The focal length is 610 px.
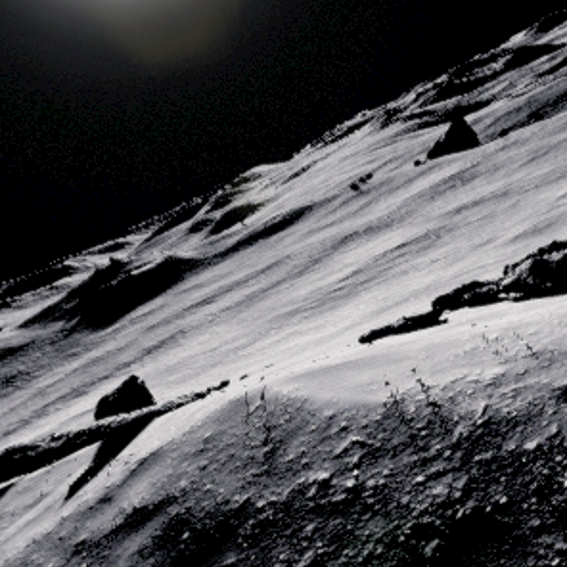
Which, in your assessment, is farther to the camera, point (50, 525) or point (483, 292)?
point (483, 292)

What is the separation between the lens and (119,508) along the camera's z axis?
6002 mm

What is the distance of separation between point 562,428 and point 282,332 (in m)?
42.1

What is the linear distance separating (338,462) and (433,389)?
93 centimetres

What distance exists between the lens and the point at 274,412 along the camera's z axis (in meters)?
5.82

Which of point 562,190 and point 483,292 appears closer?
point 483,292

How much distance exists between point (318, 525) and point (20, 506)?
22.2 ft

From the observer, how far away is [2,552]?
720 cm

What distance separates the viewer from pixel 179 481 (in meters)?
5.75

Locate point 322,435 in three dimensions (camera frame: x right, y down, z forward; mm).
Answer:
(318, 1253, 5022)

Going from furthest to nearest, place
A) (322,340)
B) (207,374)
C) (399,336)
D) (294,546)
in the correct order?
1. (207,374)
2. (322,340)
3. (399,336)
4. (294,546)

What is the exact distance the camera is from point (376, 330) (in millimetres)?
8731

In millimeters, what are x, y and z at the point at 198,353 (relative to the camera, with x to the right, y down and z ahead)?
(-7616, 6297, 54525)

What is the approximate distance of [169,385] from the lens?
4412 cm

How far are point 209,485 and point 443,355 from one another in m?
2.37

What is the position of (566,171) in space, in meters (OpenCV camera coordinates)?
(25.73, -10.14, 55.88)

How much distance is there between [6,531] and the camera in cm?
846

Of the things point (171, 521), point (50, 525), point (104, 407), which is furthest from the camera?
point (104, 407)

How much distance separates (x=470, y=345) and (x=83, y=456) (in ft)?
22.4

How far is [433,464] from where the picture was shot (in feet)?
13.1

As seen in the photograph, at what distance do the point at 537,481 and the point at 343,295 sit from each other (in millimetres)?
45692

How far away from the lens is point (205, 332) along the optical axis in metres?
66.1

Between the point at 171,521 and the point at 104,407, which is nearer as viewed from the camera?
the point at 171,521
